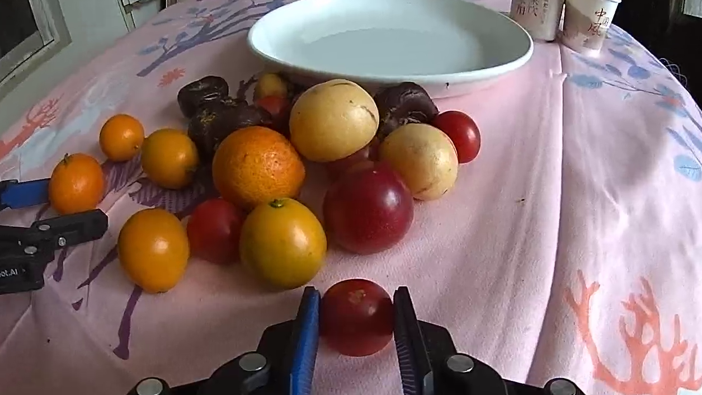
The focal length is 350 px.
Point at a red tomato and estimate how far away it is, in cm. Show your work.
Position in the image: (356, 309)
Endpoints: (356, 278), (356, 356)
Size in the image = 356 - 278 = 78 px
Real size ≈ 2.8 cm
Depth = focal length · real size / size in the image = 350 · 2.8 / 78 = 12.6 cm
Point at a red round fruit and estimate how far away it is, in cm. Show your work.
Position in the image: (369, 205)
Endpoints: (334, 241), (402, 179)
Size in the image = √((402 - 334)² + (241 - 179)²) = 92 px
Real size ≈ 4.0 cm
Depth = focal length · real size / size in the image = 350 · 4.0 / 92 = 15.2 cm
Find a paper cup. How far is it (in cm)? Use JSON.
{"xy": [589, 10], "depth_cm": 27.1}
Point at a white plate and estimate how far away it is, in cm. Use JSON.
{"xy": [453, 46], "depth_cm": 29.8}
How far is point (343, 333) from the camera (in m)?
0.12
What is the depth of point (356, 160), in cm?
16.9
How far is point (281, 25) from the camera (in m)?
0.31
